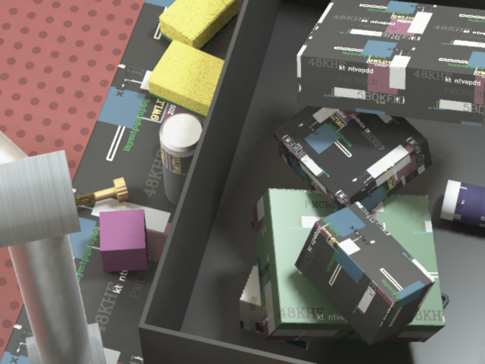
[request] Give me the range from the camera to the bolt at <106, 193>.
A. 0.28 meters
B. 1.96 meters
C. 0.53 meters
D. 1.02 meters
[reply] B
[request] I want to know how far the sponge at <186, 78> is from the camera.
A. 2.03 meters
B. 1.15 meters
[reply] A
[request] Check if the box at <364, 272> is closer to camera than the spot at pixel <163, 32>.
A. Yes
B. No
[reply] A
[request] From the camera, how far is the can at <178, 151>?
A. 0.85 meters
B. 1.86 meters
[reply] B
[request] Depth of the spot at pixel <299, 72> from the viewer?
A. 1.05 meters
B. 1.76 meters
[reply] B
[request] The spot at pixel <266, 89> closer than the spot at pixel <80, 128>?
A. Yes
B. No
[reply] A
[request] Camera distance of the spot at pixel <192, 17>?
A. 5.49 meters
B. 3.38 meters
C. 2.07 meters
[reply] C
[request] At what distance from the camera does the spot at pixel <330, 162> appear?
A. 1.79 meters
B. 0.88 meters
[reply] A
